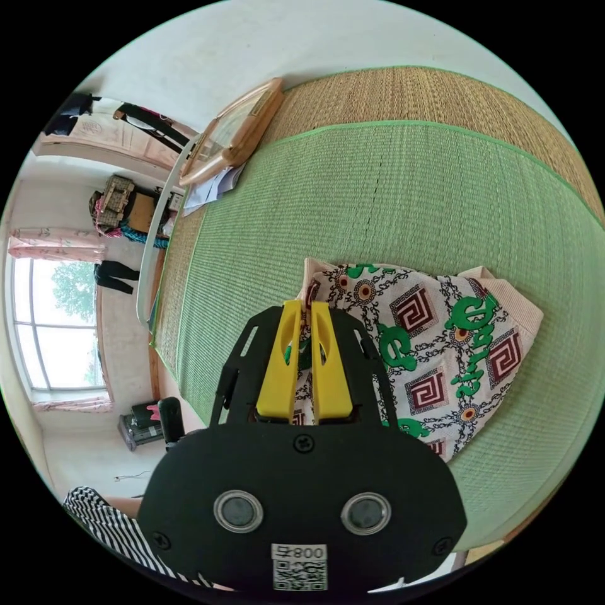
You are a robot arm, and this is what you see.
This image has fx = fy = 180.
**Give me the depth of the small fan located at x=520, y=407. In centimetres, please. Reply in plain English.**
I'd need a view that shows the small fan, and this one doesn't.

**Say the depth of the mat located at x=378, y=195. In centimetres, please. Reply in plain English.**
18.2 centimetres from the camera.

